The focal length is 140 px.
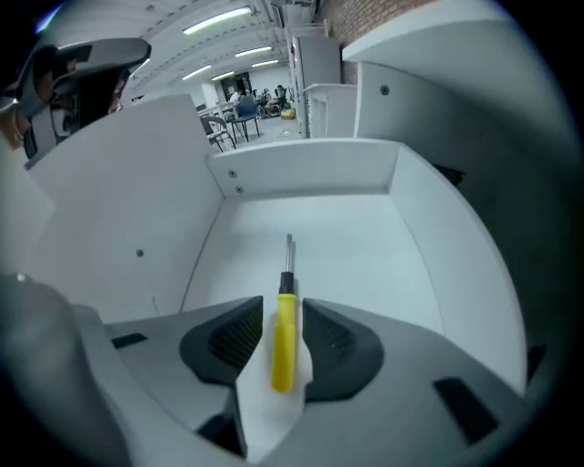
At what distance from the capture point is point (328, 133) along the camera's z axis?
2.044 feet

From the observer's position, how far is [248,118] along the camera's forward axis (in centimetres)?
193.3

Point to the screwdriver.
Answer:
(286,309)

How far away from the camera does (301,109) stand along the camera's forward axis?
1.602 m
